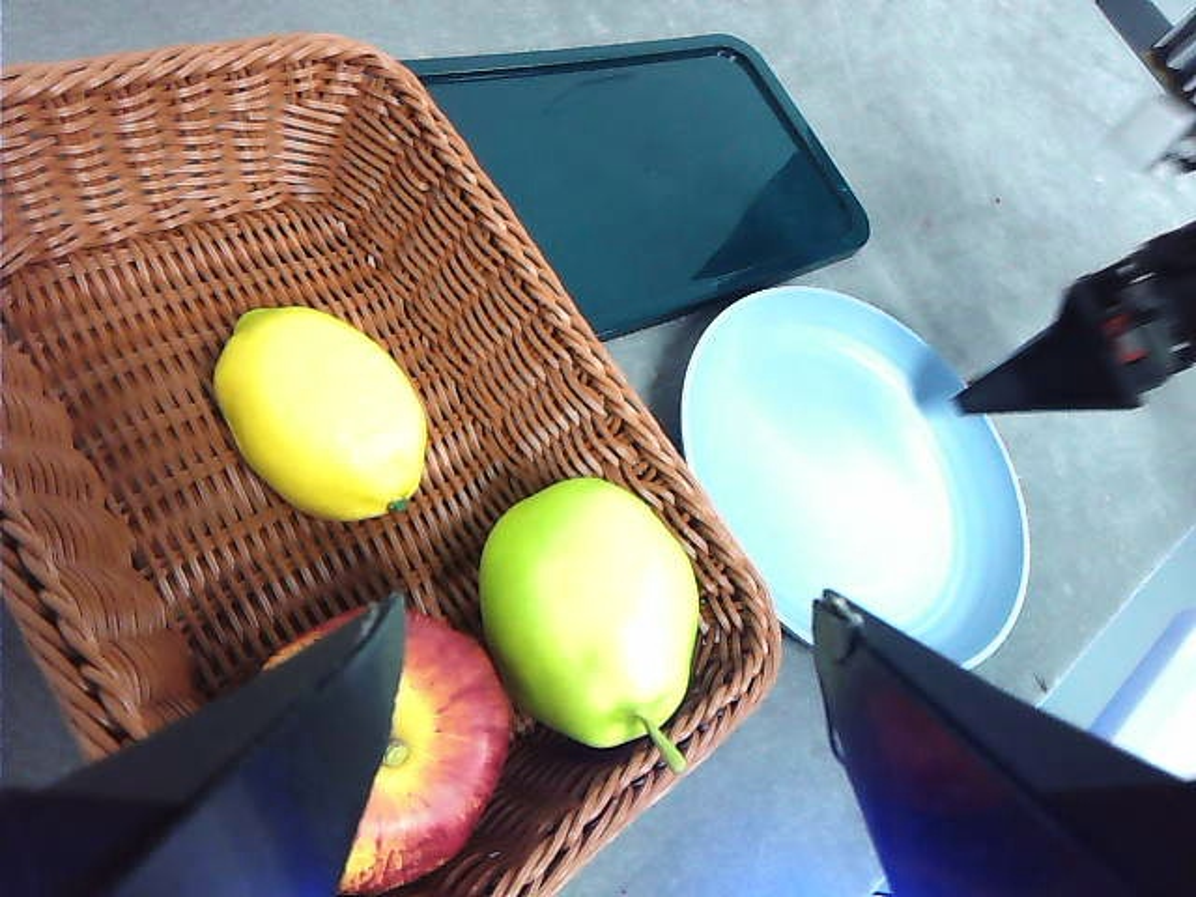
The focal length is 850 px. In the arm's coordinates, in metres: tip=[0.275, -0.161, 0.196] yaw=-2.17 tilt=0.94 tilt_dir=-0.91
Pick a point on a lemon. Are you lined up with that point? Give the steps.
Lemon: pixel (322, 413)
Where the gripper would land, going straight down: (400, 791)
Gap right in the picture ≈ -0.046 m
Gap up in the picture ≈ 0.099 m
Picture right, in the arm's axes = (cos(yaw), sin(yaw)) = (cos(-2.17), sin(-2.17)) = (-0.564, -0.826)
Picture up, in the arm's axes = (-sin(yaw), cos(yaw)) = (0.826, -0.564)
Move = gap right * picture right + gap up * picture up = -0.046 * (-0.564, -0.826) + 0.099 * (0.826, -0.564) = (0.108, -0.018) m
Target = tip + move = (0.275, -0.161) + (0.108, -0.018) = (0.383, -0.179) m
Length of the move = sqrt(0.108^2 + (-0.018)^2) = 0.109 m
Lined up (within 0.02 m)? 0.109 >= 0.02, so no
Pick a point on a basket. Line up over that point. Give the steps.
Basket: pixel (486, 281)
Where the gripper would land, going straight down: (400, 791)
Gap right in the picture ≈ 0.003 m
Gap up in the picture ≈ 0.180 m
Picture right, in the arm's axes = (cos(yaw), sin(yaw)) = (cos(-2.17), sin(-2.17)) = (-0.564, -0.826)
Picture up, in the arm's axes = (-sin(yaw), cos(yaw)) = (0.826, -0.564)
Move = gap right * picture right + gap up * picture up = 0.003 * (-0.564, -0.826) + 0.180 * (0.826, -0.564) = (0.147, -0.104) m
Target = tip + move = (0.275, -0.161) + (0.147, -0.104) = (0.422, -0.265) m
Length of the move = sqrt(0.147^2 + (-0.104)^2) = 0.180 m
Lined up before moving (within 0.02 m)? 0.180 >= 0.02, so no
